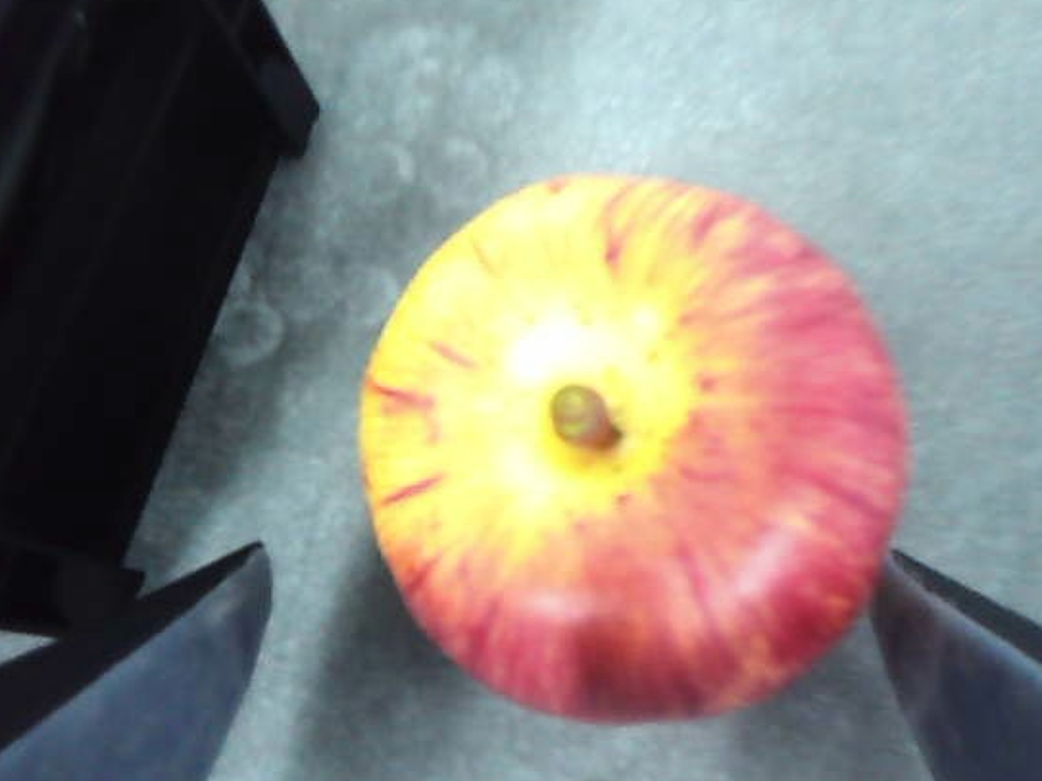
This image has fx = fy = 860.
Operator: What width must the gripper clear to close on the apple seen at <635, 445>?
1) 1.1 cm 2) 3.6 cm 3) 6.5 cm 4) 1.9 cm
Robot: 3
